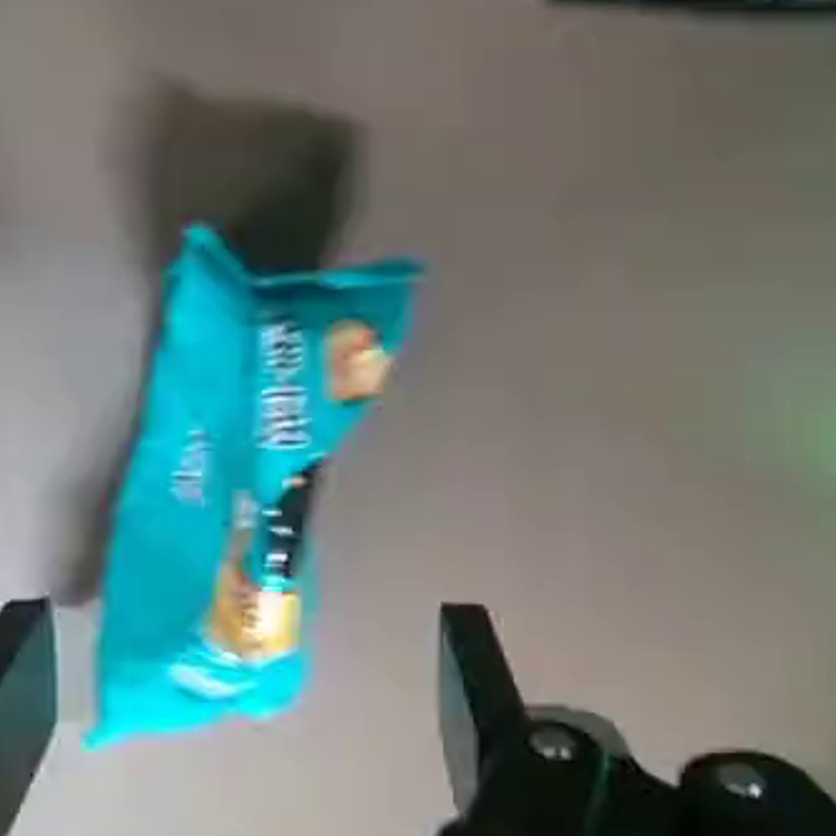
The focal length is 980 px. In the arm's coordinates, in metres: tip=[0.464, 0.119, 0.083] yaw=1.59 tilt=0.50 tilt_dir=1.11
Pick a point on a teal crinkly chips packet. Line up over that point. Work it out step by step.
Teal crinkly chips packet: at (248, 482)
Going straight down, the gripper lands at: (122, 438)
Gap right in the picture ≈ 0.015 m
Gap up in the picture ≈ 0.006 m, ignoring height (the point only appears below the landing spot because of the viewpoint)
Picture right, in the arm's axes = (cos(yaw), sin(yaw)) = (cos(1.59), sin(1.59)) = (-0.019, 1.000)
Picture up, in the arm's axes = (-sin(yaw), cos(yaw)) = (-1.000, -0.019)
Move = gap right * picture right + gap up * picture up = 0.015 * (-0.019, 1.000) + 0.006 * (-1.000, -0.019) = (-0.006, 0.015) m
Goal = tip + move = (0.464, 0.119) + (-0.006, 0.015) = (0.458, 0.134) m
Distance to move = sqrt((-0.006)^2 + 0.015^2) = 0.016 m
Lined up before moving (within 0.02 m)? 0.016 < 0.02, so yes
